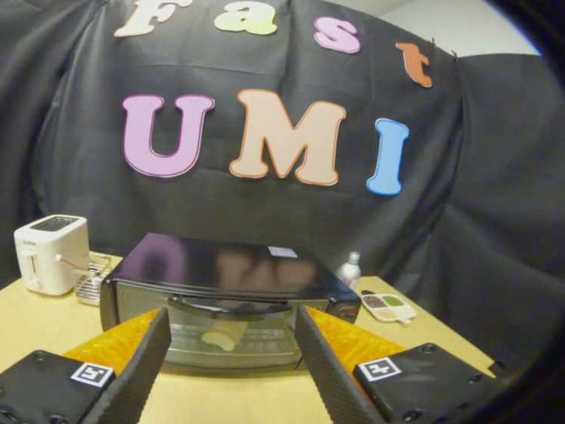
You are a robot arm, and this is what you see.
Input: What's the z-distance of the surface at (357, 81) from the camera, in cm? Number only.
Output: 76.5
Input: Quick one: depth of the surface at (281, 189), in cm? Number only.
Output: 78.4
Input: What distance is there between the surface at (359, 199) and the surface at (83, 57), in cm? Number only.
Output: 122.6
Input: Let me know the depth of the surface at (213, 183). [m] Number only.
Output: 0.740
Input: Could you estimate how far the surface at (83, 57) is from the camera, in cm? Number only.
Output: 52.8
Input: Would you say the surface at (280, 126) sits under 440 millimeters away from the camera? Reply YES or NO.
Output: NO
